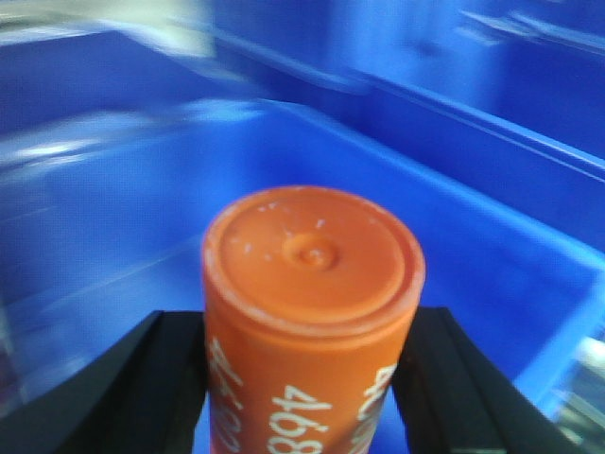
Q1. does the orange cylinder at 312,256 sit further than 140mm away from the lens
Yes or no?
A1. no

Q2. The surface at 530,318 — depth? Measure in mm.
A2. Looks like 388mm.

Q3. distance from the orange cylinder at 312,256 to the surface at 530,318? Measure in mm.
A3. Looks like 367mm.

